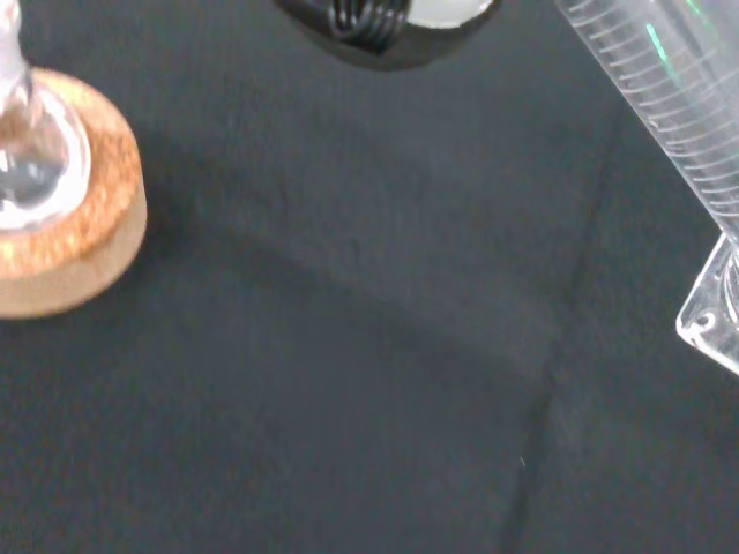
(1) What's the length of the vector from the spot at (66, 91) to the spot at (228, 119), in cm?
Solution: ~6.9 centimetres
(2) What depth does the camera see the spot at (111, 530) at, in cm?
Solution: The camera is 21.6 centimetres from the spot at (111, 530).
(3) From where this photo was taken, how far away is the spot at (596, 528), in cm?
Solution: Maybe 24.8 centimetres.
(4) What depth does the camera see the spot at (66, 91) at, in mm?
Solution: The spot at (66, 91) sits about 245 millimetres away.
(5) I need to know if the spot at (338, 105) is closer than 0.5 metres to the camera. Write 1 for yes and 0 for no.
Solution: 1
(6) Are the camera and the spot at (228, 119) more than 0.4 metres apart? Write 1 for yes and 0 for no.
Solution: 0
